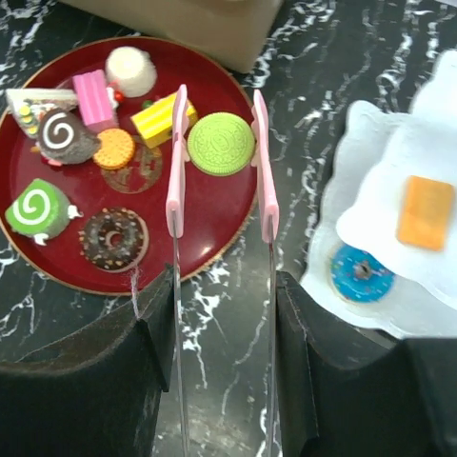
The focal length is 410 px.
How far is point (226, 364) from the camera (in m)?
0.433
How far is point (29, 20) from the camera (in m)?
0.516
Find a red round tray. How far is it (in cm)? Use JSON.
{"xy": [219, 202], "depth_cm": 46.6}
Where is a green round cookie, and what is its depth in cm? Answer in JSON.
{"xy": [221, 142], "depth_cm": 15.1}
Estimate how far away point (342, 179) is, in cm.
45.8
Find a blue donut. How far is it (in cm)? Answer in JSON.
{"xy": [362, 278], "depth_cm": 42.6}
